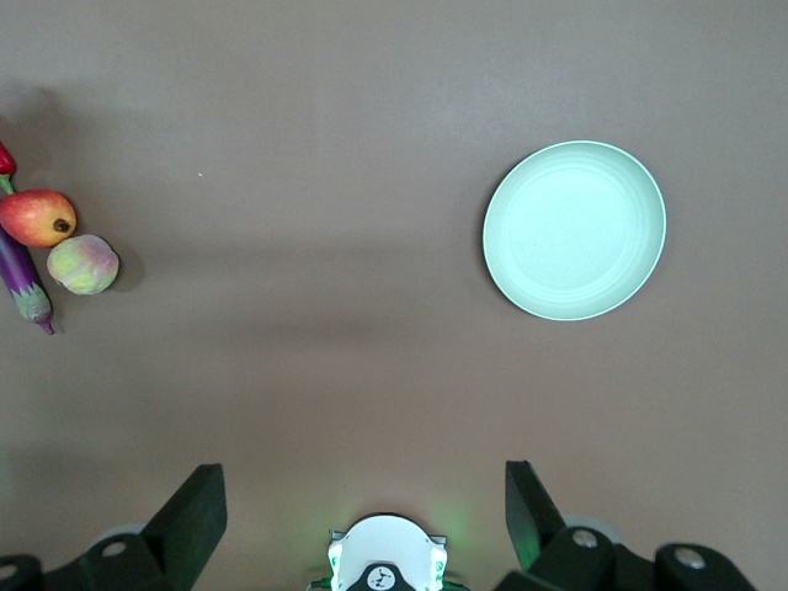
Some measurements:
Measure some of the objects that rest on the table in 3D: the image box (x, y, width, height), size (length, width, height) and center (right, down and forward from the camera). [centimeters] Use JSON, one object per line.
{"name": "light green plate", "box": [483, 140, 183, 180], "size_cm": [21.8, 21.6, 1.8], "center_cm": [22.6, -7.8, 60.0]}

